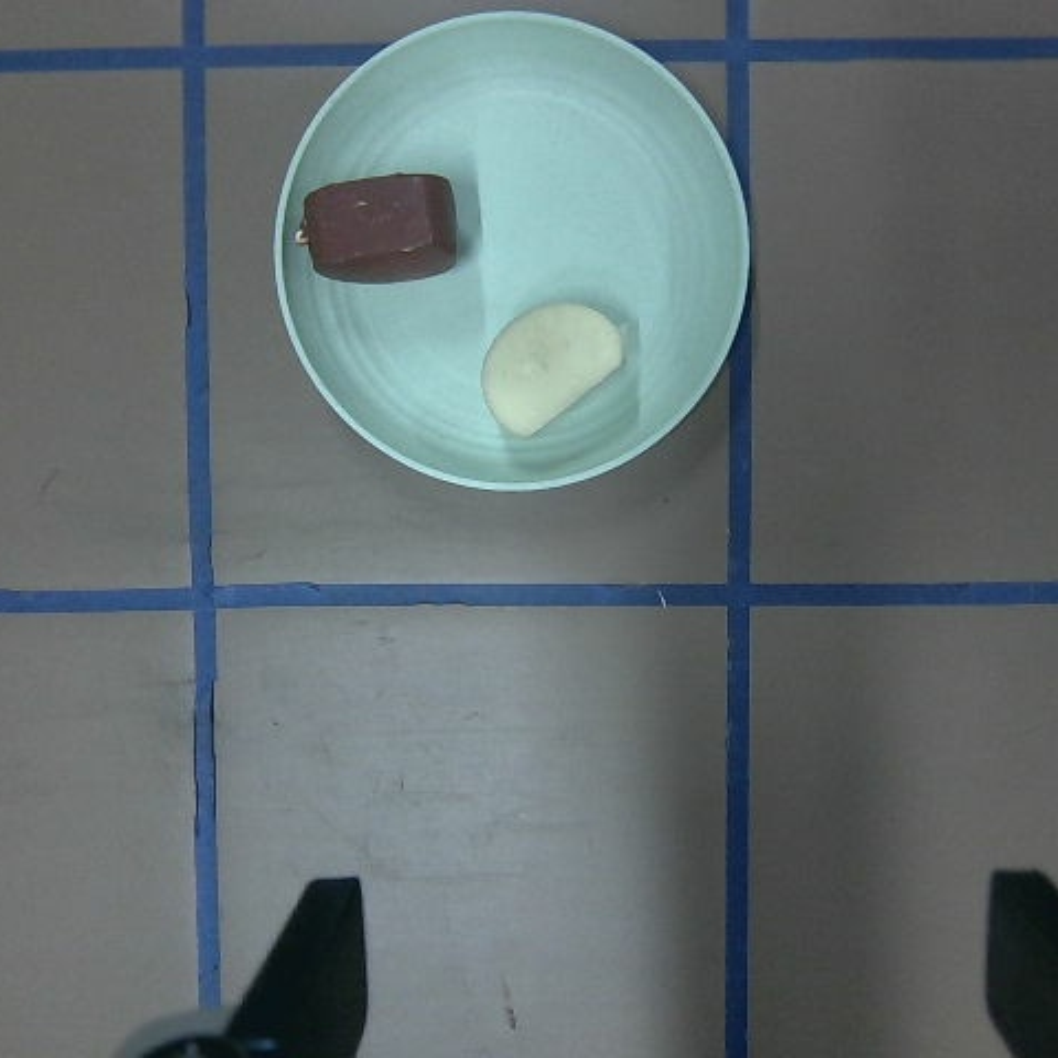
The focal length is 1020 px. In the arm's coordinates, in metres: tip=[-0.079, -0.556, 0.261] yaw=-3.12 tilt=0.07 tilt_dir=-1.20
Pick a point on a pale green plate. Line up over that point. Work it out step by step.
Pale green plate: at (607, 155)
Where the gripper would land: (635, 640)
Offset right in the image ~ -0.010 m
Offset up in the image ~ 0.200 m
Image right, in the arm's axes = (cos(yaw), sin(yaw)) = (cos(-3.12), sin(-3.12)) = (-1.000, -0.022)
Image up, in the arm's axes = (-sin(yaw), cos(yaw)) = (0.022, -1.000)
Move = offset right * image right + offset up * image up = -0.010 * (-1.000, -0.022) + 0.200 * (0.022, -1.000) = (0.014, -0.200) m
Target = tip + move = (-0.079, -0.556) + (0.014, -0.200) = (-0.065, -0.756) m
Distance to move = sqrt(0.014**2 + (-0.200)**2) = 0.200 m
Lined up already (within 0.02 m)? 0.200 >= 0.02, so no
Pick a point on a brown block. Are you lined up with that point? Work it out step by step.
Brown block: at (380, 228)
Where the gripper would land: (635, 640)
Offset right in the image ~ -0.094 m
Offset up in the image ~ 0.162 m
Image right, in the arm's axes = (cos(yaw), sin(yaw)) = (cos(-3.12), sin(-3.12)) = (-1.000, -0.022)
Image up, in the arm's axes = (-sin(yaw), cos(yaw)) = (0.022, -1.000)
Move = offset right * image right + offset up * image up = -0.094 * (-1.000, -0.022) + 0.162 * (0.022, -1.000) = (0.098, -0.160) m
Target = tip + move = (-0.079, -0.556) + (0.098, -0.160) = (0.019, -0.716) m
Distance to move = sqrt(0.098**2 + (-0.160)**2) = 0.188 m
Lined up (within 0.02 m)? 0.188 >= 0.02, so no
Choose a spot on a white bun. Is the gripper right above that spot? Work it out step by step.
White bun: at (552, 366)
Where the gripper would land: (635, 640)
Offset right in the image ~ -0.034 m
Offset up in the image ~ 0.115 m
Image right, in the arm's axes = (cos(yaw), sin(yaw)) = (cos(-3.12), sin(-3.12)) = (-1.000, -0.022)
Image up, in the arm's axes = (-sin(yaw), cos(yaw)) = (0.022, -1.000)
Move = offset right * image right + offset up * image up = -0.034 * (-1.000, -0.022) + 0.115 * (0.022, -1.000) = (0.037, -0.114) m
Target = tip + move = (-0.079, -0.556) + (0.037, -0.114) = (-0.042, -0.670) m
Distance to move = sqrt(0.037**2 + (-0.114)**2) = 0.120 m
Lined up (within 0.02 m)? 0.120 >= 0.02, so no
